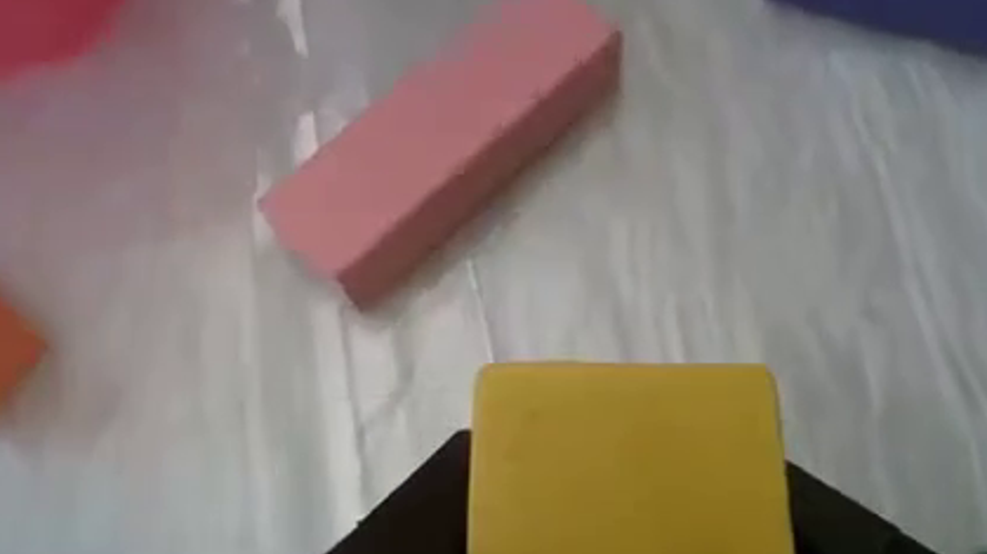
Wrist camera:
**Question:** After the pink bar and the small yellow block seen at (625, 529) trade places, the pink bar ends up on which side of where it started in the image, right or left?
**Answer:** Right.

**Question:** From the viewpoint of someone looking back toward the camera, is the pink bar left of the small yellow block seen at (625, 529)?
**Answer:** No.

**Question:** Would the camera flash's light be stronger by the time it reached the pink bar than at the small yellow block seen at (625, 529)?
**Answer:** No.

